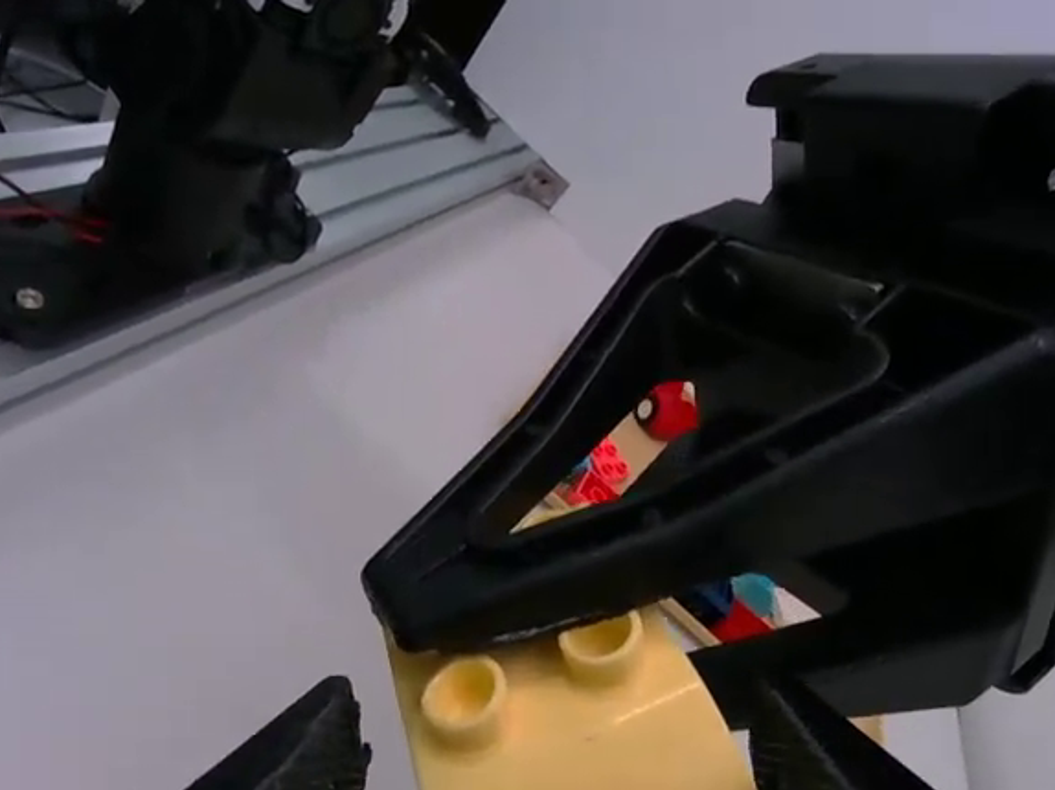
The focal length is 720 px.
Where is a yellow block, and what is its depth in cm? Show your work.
Pixel: (579, 757)
Edges: (422, 787), (733, 742)
Size in the image = sqrt((733 - 422)^2 + (787 - 742)^2) = 314 px
Real size ≈ 3.2 cm
Depth = focal length * real size / size in the image = 720 * 3.2 / 314 = 7.3 cm
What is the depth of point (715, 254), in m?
0.11
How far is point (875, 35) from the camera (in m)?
0.61
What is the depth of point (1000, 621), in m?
0.10
